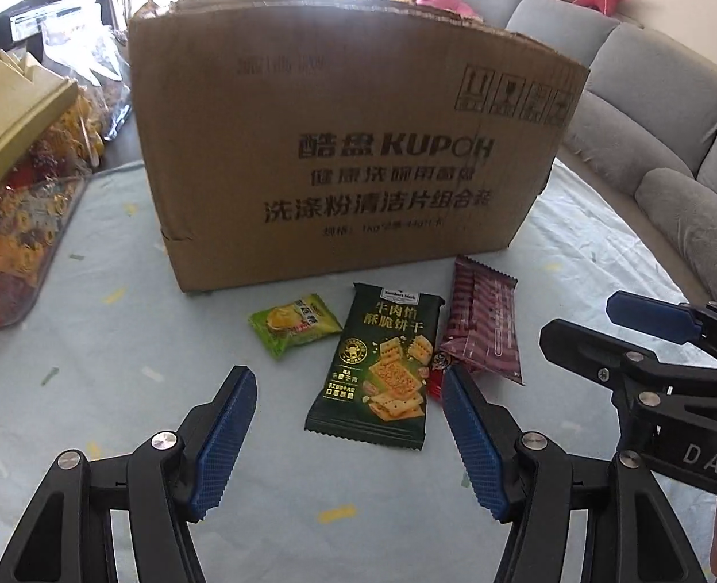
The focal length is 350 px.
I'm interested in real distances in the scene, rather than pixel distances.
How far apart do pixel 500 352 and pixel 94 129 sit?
1.464 ft

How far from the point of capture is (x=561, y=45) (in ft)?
4.05

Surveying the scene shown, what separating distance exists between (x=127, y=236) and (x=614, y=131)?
104.4 cm

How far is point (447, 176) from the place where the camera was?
0.18 metres

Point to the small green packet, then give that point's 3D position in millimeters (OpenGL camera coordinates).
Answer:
[296,326], at (-30, -17, -170)

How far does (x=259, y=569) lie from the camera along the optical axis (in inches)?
4.14

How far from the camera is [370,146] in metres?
0.15

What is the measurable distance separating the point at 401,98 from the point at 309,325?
0.375ft

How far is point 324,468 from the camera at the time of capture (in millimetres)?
140

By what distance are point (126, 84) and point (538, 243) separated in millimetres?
558

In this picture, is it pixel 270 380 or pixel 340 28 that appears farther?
pixel 270 380

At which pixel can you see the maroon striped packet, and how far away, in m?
[485, 330], 0.176 m

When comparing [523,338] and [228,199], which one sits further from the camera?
[523,338]

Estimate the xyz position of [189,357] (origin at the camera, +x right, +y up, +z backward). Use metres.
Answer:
(-0.086, -0.034, -0.165)

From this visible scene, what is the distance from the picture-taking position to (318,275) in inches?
8.36

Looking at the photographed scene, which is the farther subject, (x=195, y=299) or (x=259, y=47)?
(x=195, y=299)

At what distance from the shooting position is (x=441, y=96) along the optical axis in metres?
0.14

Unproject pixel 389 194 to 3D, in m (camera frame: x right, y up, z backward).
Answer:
(0.016, 0.050, -0.177)

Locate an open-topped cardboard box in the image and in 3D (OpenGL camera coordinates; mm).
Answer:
(353, 144), at (-2, 65, -146)

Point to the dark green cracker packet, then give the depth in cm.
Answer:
[382,368], 16.3 cm

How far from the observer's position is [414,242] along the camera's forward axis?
0.21 meters
